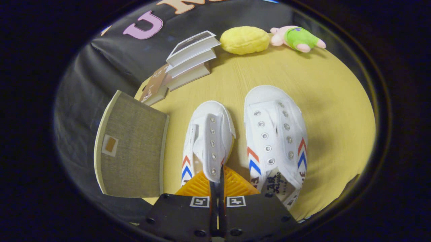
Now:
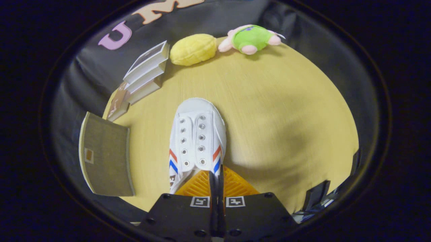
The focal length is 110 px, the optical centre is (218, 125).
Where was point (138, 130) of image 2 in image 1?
[180, 118]
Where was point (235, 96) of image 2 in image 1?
[301, 89]
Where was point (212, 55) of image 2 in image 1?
[265, 48]
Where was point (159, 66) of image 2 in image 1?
[212, 50]
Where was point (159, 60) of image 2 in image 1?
[211, 44]
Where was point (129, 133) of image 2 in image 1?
[168, 121]
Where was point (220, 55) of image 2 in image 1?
[272, 49]
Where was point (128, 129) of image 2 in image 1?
[167, 117]
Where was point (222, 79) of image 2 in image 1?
[284, 71]
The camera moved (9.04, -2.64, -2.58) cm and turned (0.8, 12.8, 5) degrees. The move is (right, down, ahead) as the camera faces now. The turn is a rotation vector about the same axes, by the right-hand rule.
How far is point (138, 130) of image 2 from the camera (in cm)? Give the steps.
Match in image 1: (180, 118)
Lens distortion: too large to triangulate
Depth ~ 28.4 cm
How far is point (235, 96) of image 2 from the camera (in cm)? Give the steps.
Match in image 1: (301, 89)
Lens distortion: too large to triangulate
Depth ~ 23.9 cm
